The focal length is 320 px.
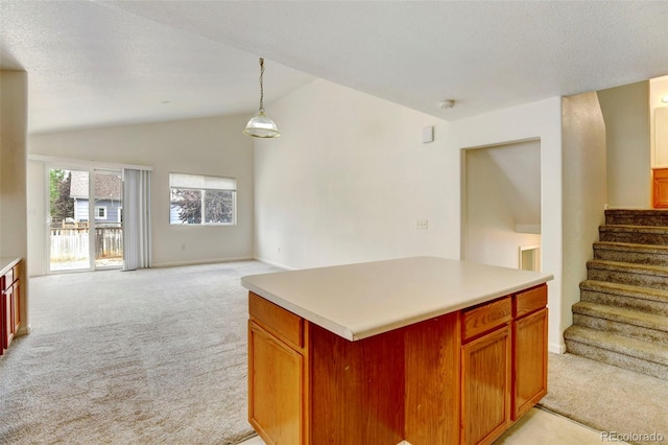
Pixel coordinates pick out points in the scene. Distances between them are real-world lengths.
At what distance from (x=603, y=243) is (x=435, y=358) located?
300cm

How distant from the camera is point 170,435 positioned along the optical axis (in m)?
1.78

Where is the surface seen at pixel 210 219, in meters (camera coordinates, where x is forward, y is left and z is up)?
(7.86, 2.99, 0.06)

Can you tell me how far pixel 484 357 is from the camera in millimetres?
1580

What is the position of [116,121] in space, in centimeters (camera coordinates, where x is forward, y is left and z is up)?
(598, 401, 185)

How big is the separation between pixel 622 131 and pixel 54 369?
7147 millimetres

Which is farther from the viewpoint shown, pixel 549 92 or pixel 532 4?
pixel 549 92

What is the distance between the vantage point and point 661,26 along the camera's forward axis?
170 centimetres

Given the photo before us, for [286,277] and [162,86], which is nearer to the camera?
[286,277]

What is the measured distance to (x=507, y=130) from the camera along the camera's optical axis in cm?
311

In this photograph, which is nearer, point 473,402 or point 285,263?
point 473,402

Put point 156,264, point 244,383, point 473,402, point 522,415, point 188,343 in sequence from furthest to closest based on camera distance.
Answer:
1. point 156,264
2. point 188,343
3. point 244,383
4. point 522,415
5. point 473,402

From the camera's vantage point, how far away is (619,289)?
9.73 ft

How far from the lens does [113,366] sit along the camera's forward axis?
101 inches

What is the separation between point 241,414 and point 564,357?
265 cm

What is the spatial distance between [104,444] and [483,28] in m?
2.99

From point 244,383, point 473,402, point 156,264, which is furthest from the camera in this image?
point 156,264

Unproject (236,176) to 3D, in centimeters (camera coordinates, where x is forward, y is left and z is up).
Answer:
(809, 243, 116)

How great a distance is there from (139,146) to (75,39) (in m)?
4.60

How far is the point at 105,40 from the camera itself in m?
2.76

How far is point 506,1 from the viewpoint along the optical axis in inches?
60.5

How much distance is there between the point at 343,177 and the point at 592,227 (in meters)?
3.34

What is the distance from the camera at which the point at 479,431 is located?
5.15ft
